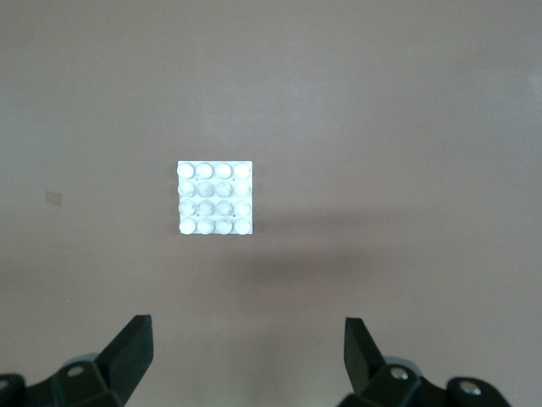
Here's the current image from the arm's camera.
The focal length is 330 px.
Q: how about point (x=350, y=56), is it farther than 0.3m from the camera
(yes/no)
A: Yes.
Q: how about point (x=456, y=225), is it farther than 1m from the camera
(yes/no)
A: No.
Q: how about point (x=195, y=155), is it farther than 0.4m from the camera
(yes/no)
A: Yes.
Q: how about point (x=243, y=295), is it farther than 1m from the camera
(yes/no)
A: No.
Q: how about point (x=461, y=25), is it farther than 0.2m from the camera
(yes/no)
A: Yes.
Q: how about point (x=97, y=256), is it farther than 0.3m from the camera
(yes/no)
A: Yes.
